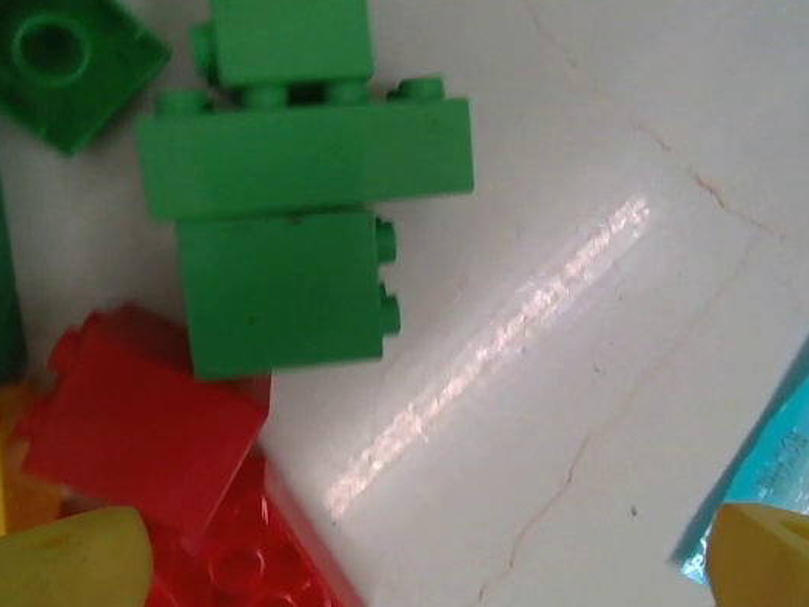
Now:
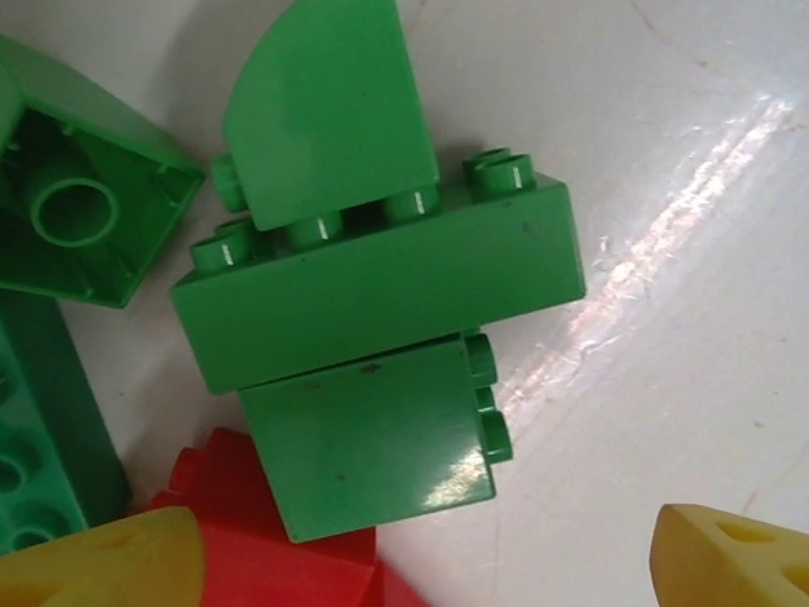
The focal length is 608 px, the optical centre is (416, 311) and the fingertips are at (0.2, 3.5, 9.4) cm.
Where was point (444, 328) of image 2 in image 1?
[360, 195]
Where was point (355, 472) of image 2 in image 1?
[264, 316]
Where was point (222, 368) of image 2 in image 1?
[166, 200]
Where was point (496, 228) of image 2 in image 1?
[411, 119]
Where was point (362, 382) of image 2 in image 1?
[285, 233]
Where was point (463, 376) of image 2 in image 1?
[369, 242]
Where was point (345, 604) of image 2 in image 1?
[235, 451]
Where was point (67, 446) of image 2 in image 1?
out of view
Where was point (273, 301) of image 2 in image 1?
[222, 147]
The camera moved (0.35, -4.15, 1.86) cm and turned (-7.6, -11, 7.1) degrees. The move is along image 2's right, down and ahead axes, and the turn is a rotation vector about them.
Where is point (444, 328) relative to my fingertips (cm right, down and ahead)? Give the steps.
Same point in image 1: (360, 195)
Lens distortion: small
Without the rotation = (360, 195) rotated by (7.6, 11, -7.1) degrees = (457, 110)
Parallax in y = 110 - 328 = -218 px
Pixels from centre = 110 - 311 = -201 px
Depth = (focal length * move down - pixels from centre * move ahead) / parallax = (608 * (-4.15) - (-201) * 1.86) / (-218) = (-2523.2 - (-373.86)) / (-218) = -2149.34 / (-218) = 9.9 cm
Right of the camera = (x - centre x) * depth / focal length = (444 - 416) * 9.9 / 608 = 0.5 cm
Down from the camera = (y - centre y) * depth / focal length = (328 - 311) * 9.9 / 608 = 0.3 cm
From the fingertips = (right, down, depth) - fingertips = (0.5, 0.3, 9.9) - (0.2, 3.5, 9.4) = (0.3, -3.2, 0.5) cm
Between the fingers? no
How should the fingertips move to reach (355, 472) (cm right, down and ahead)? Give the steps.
Same point in image 1: (264, 316)
Lens distortion: small
Without the rotation = (264, 316) rotated by (7.6, 11, -7.1) degrees = (380, 247)
Parallax in y = 247 - 472 = -225 px
Pixels from centre = 247 - 311 = -64 px
Depth = (focal length * move down - pixels from centre * move ahead) / parallax = (608 * (-4.15) - (-64) * 1.86) / (-225) = (-2523.2 - (-119.04)) / (-225) = -2404.16 / (-225) = 10.7 cm
Right of the camera = (x - centre x) * depth / focal length = (355 - 416) * 10.7 / 608 = -1.1 cm
Down from the camera = (y - centre y) * depth / focal length = (472 - 311) * 10.7 / 608 = 2.8 cm
From the fingertips = (right, down, depth) - fingertips = (-1.1, 2.8, 10.7) - (0.2, 3.5, 9.4) = (-1.3, -0.7, 1.3) cm
Between the fingers? maybe
